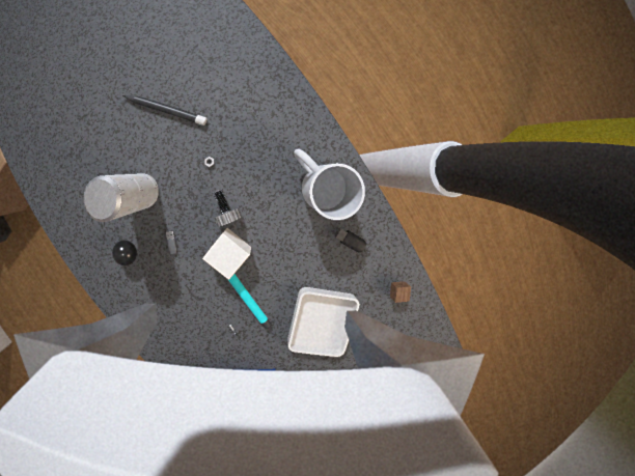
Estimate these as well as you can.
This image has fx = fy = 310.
Q1. The tray at (321, 322) is how far from the marker at (249, 302)? In cm, please. Write numbers in words.
A1. twelve centimetres

Q2. For the tray at (321, 322) and the can at (118, 195), how much farther from the camera is the first? In cm, please. Write numbers in words.
A2. twenty-one centimetres

Q3. So how far is the bolt at (225, 211) from the block at (227, 253)? In cm, please. Write numbers in words.
A3. six centimetres

Q4. what depth is the mug at (331, 188) at
In cm, please. Write numbers in words.
A4. forty-five centimetres

Q5. Depth of the bolt at (225, 211) from the viewer? In cm, please. Write numbers in words.
A5. forty-one centimetres

Q6. What's the depth of the block at (227, 253) in this frame? In cm, please. Write numbers in words.
A6. forty centimetres

Q7. Find the depth of the plug at (351, 240). In cm, please. Write numbers in words.
A7. forty-six centimetres

Q8. Is the point at (444, 250) farther from the camera than the point at (291, 111), or is it the other way around?
A8. the point at (444, 250)

